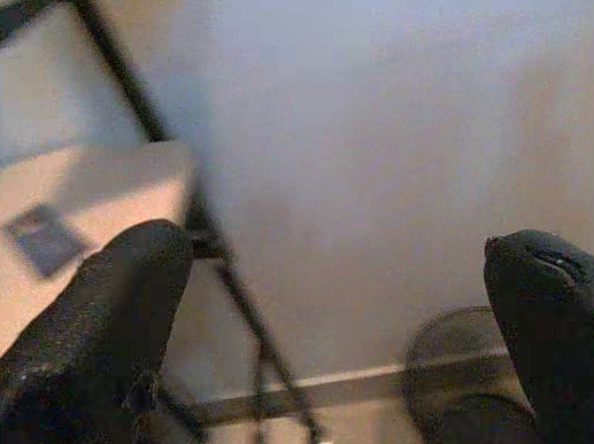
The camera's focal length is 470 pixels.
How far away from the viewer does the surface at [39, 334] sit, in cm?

6.3 cm

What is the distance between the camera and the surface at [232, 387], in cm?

89.1 cm

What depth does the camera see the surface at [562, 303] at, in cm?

7.3 cm

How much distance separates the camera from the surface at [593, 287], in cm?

7.0 cm

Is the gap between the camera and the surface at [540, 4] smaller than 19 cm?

Nope

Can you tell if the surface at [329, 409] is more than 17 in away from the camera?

Yep

